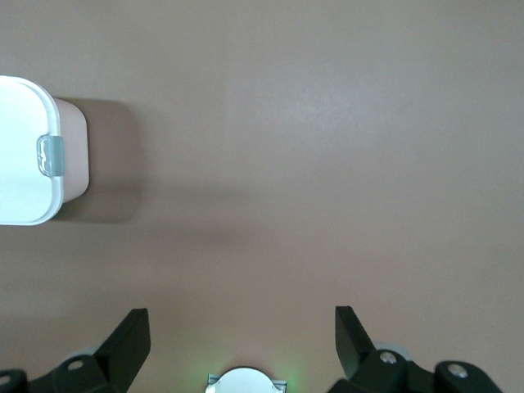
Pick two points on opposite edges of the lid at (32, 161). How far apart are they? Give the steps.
True size ≈ 23.0 cm
Opposite edges: (32, 83), (32, 224)
Apparent size = 224 - 83 = 141 px
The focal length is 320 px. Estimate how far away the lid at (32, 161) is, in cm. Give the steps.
Distance = focal length · true size / apparent size = 320 · 23.0 / 141 = 52.2 cm
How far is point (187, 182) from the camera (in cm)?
66.3
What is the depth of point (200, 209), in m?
0.673
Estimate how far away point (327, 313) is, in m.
0.713
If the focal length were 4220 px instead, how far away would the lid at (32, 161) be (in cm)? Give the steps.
Distance = focal length · true size / apparent size = 4220 · 23.0 / 141 = 688.4 cm
